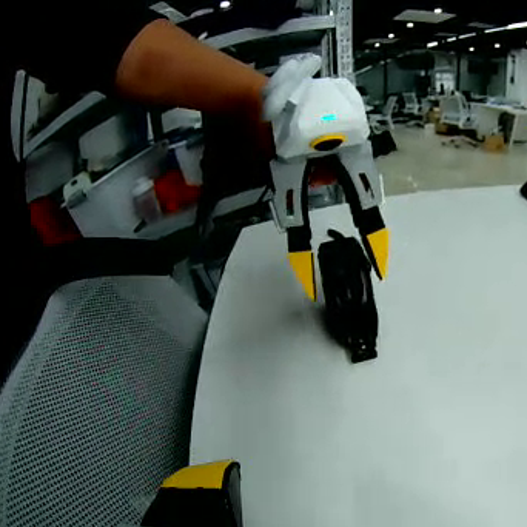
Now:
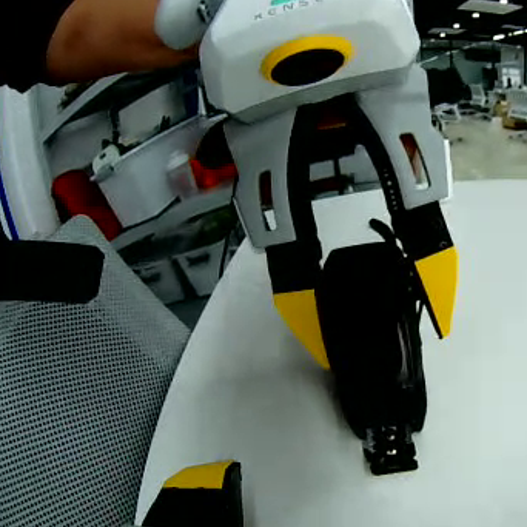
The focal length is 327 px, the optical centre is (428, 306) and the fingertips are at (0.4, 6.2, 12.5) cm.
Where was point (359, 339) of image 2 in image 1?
[342, 281]
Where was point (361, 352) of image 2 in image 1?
[342, 288]
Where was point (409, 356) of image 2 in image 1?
[367, 288]
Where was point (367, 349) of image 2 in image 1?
[346, 285]
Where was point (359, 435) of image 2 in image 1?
[341, 342]
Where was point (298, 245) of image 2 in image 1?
[304, 228]
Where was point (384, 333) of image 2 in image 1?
[355, 277]
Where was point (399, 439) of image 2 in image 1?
[366, 340]
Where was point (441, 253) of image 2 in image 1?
[380, 231]
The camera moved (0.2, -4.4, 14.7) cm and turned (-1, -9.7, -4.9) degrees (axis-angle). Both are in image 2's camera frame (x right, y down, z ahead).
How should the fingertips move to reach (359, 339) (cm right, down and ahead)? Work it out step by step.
Match in image 1: (342, 281)
Lens distortion: small
Corrected for the turn = (342, 281) rotated by (1, 9.7, 4.9) degrees = (402, 271)
Shift in y = 271 - 339 = -68 px
Pixels from centre = 271 - 306 = -35 px
Depth = (focal length * move down - pixels from centre * move ahead) / shift = (327 * (-4.4) - (-35) * 14.7) / (-68) = (-1438.8 - (-514.5)) / (-68) = -924.3 / (-68) = 13.6 cm
Right of the camera = (x - centre x) * depth / focal length = (359 - 428) * 13.6 / 327 = -2.9 cm
Down from the camera = (y - centre y) * depth / focal length = (339 - 306) * 13.6 / 327 = 1.4 cm
Offset = (right, down, depth) - fingertips = (-2.9, 1.4, 13.6) - (0.4, 6.2, 12.5) = (-3.3, -4.8, 1.1) cm
Between the fingers? no
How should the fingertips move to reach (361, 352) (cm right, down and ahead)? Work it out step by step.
Match in image 1: (342, 288)
Lens distortion: small
Corrected for the turn = (342, 288) rotated by (1, 9.7, 4.9) degrees = (401, 278)
Shift in y = 278 - 352 = -74 px
Pixels from centre = 278 - 306 = -28 px
Depth = (focal length * move down - pixels from centre * move ahead) / shift = (327 * (-4.4) - (-28) * 14.7) / (-74) = (-1438.8 - (-411.6)) / (-74) = -1027.2 / (-74) = 13.9 cm
Right of the camera = (x - centre x) * depth / focal length = (361 - 428) * 13.9 / 327 = -2.8 cm
Down from the camera = (y - centre y) * depth / focal length = (352 - 306) * 13.9 / 327 = 2.0 cm
Offset = (right, down, depth) - fingertips = (-2.8, 2.0, 13.9) - (0.4, 6.2, 12.5) = (-3.2, -4.2, 1.4) cm
Between the fingers? no
